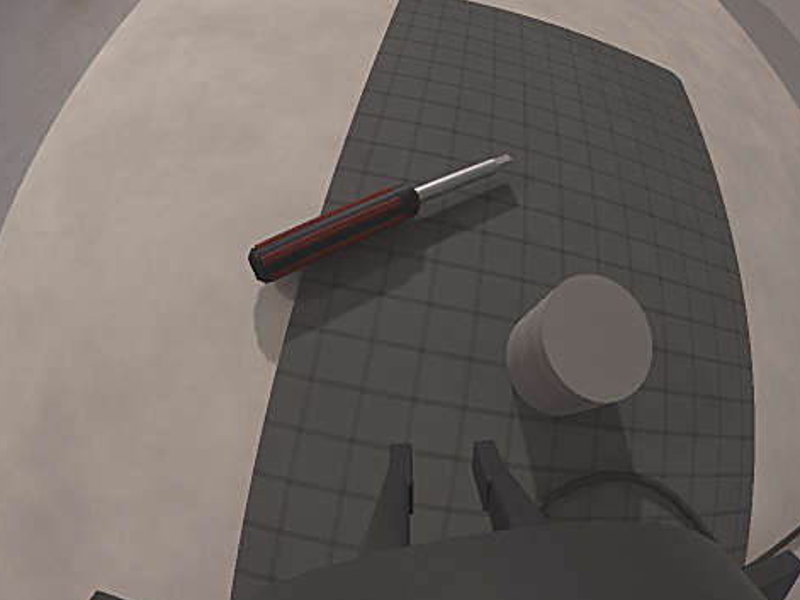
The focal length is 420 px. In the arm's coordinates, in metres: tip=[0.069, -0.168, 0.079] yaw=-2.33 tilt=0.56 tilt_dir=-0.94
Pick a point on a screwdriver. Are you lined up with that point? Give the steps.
Screwdriver: at (355, 223)
Going straight down, the gripper lands at: (416, 457)
Gap right in the picture ≈ -0.024 m
Gap up in the picture ≈ 0.093 m
Picture right, in the arm's axes = (cos(yaw), sin(yaw)) = (cos(-2.33), sin(-2.33)) = (-0.688, -0.725)
Picture up, in the arm's axes = (-sin(yaw), cos(yaw)) = (0.725, -0.688)
Move = gap right · picture right + gap up · picture up = -0.024 · (-0.688, -0.725) + 0.093 · (0.725, -0.688) = (0.084, -0.047) m
New position = tip + move = (0.069, -0.168) + (0.084, -0.047) = (0.153, -0.215) m
Length of the move = √(0.084² + (-0.047)²) = 0.096 m
Lined up (within 0.02 m)? 0.096 ≥ 0.02, so no
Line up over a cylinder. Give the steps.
Cylinder: at (580, 347)
Going straight down, the gripper lands at: (416, 457)
Gap right in the picture ≈ 0.054 m
Gap up in the picture ≈ 0.033 m
Picture right, in the arm's axes = (cos(yaw), sin(yaw)) = (cos(-2.33), sin(-2.33)) = (-0.688, -0.725)
Picture up, in the arm's axes = (-sin(yaw), cos(yaw)) = (0.725, -0.688)
Move = gap right · picture right + gap up · picture up = 0.054 · (-0.688, -0.725) + 0.033 · (0.725, -0.688) = (-0.013, -0.062) m
New position = tip + move = (0.069, -0.168) + (-0.013, -0.062) = (0.056, -0.230) m
Length of the move = √((-0.013)² + (-0.062)²) = 0.063 m
Lined up before the move (within 0.02 m)? 0.063 ≥ 0.02, so no
